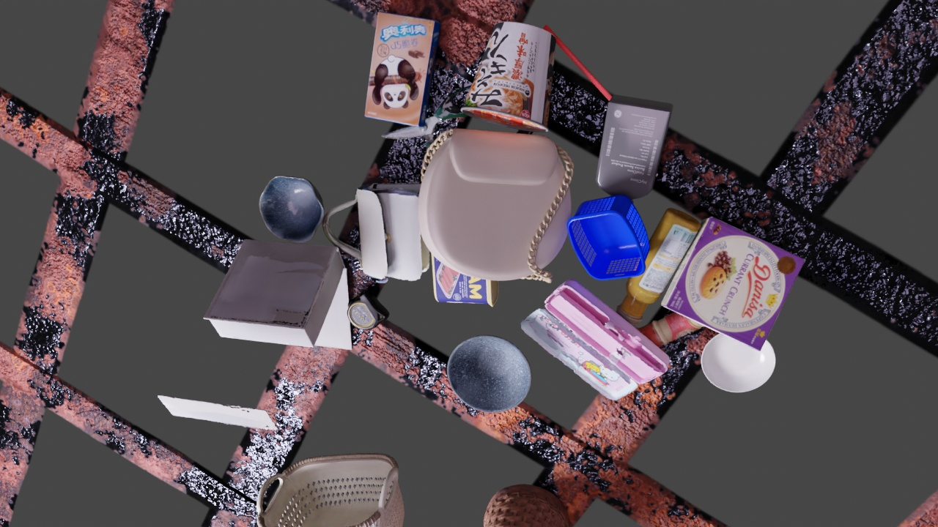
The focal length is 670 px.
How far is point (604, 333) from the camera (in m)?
1.02
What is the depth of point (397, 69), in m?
0.96
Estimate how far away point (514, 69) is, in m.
0.86
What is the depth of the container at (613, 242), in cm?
95.0
